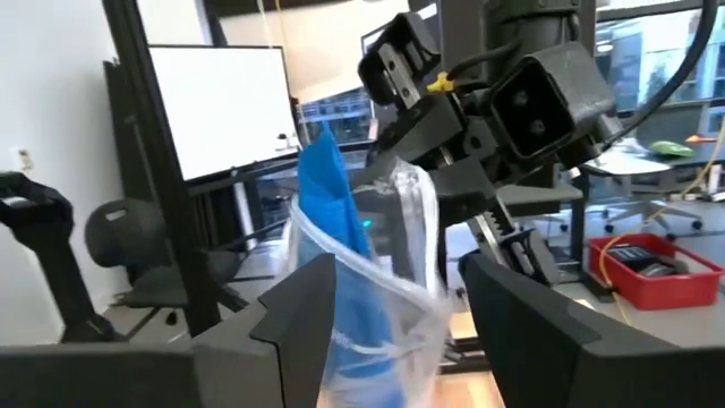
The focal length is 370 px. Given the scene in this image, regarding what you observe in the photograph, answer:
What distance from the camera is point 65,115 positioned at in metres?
2.499

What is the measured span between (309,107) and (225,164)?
3.402ft

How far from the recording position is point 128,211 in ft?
5.567

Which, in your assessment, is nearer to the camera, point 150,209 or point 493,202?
point 493,202

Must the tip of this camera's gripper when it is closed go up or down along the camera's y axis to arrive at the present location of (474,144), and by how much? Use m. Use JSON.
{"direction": "up", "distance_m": 0.054}

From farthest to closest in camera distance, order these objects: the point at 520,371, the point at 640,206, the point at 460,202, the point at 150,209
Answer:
the point at 640,206, the point at 150,209, the point at 460,202, the point at 520,371

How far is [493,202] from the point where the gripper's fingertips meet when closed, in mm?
115

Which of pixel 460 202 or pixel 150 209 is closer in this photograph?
pixel 460 202

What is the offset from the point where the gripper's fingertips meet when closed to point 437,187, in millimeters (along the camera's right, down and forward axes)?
(27, -28, 90)

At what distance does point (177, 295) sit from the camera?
1.551 metres

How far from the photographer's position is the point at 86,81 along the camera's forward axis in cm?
260.9

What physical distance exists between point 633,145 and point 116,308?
3906 millimetres

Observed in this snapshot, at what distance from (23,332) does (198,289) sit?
2784mm

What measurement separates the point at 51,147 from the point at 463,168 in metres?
3.132

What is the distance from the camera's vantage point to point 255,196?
3.349 metres

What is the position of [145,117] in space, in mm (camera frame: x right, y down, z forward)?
(-337, -134, 551)

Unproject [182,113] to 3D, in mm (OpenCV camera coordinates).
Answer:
(-1353, -671, 2663)

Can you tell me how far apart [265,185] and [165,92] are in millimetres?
1137

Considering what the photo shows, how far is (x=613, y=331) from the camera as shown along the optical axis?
6.2 cm

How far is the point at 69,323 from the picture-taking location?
64.6 cm

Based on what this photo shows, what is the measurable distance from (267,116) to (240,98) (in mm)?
284

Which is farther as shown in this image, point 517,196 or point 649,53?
point 649,53

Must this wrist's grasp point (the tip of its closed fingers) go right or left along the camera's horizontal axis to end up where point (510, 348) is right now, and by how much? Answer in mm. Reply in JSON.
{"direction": "right", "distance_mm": 20}

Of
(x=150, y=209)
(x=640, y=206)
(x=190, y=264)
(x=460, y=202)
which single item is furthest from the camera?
(x=640, y=206)

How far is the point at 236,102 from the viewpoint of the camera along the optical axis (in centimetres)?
296.0

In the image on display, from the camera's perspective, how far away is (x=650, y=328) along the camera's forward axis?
196.3 cm

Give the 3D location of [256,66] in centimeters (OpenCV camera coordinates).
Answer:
(-94.1, -117.4, 307.7)
